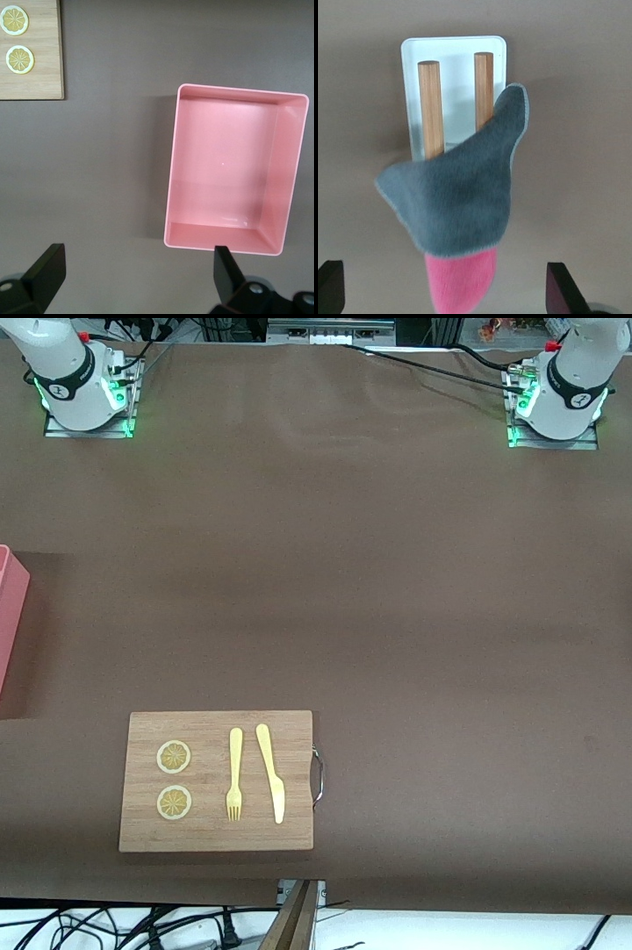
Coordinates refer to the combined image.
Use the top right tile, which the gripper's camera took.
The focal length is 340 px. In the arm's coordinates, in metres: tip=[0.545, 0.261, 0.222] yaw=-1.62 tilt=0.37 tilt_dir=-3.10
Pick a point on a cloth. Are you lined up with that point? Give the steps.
Cloth: at (456, 197)
Spot straight below the gripper: (449, 165)
Error right in the picture: about 0.004 m
Error up in the picture: about -0.030 m
Picture right, in the arm's axes = (cos(yaw), sin(yaw)) = (cos(-1.62), sin(-1.62)) = (-0.049, -0.999)
Picture up, in the arm's axes = (-sin(yaw), cos(yaw)) = (0.999, -0.049)
Move = error right * picture right + error up * picture up = 0.004 * (-0.049, -0.999) + (-0.030) * (0.999, -0.049) = (-0.030, -0.003) m
Goal = tip + move = (0.545, 0.261) + (-0.030, -0.003) = (0.515, 0.258) m
Distance to move = sqrt((-0.030)^2 + (-0.003)^2) = 0.030 m
Lined up (within 0.02 m)? 0.030 >= 0.02, so no
